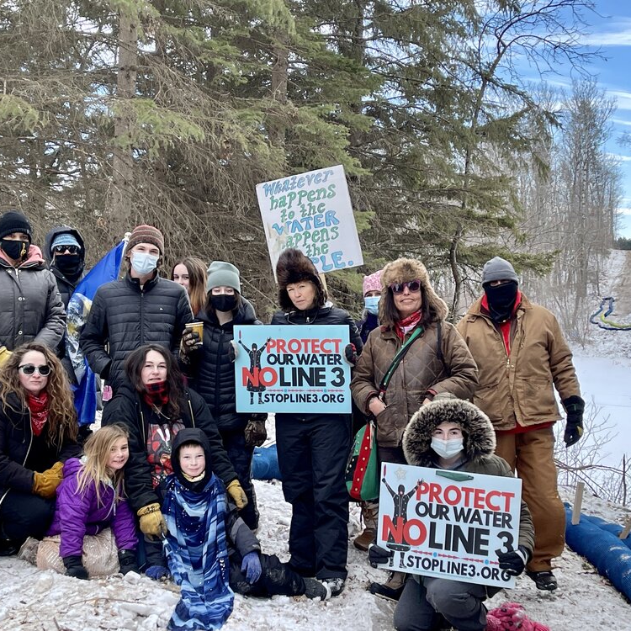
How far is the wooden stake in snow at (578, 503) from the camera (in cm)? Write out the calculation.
Edge pixels: (580, 481), (574, 524)
Actual size ≈ 40.9 cm
Size in the image = sqrt((580 - 574)^2 + (524 - 481)^2) = 43 px
Focal length ≈ 620 px
Depth = focal length * actual size / size in the image = 620 * 40.9 / 43 = 589.7 cm
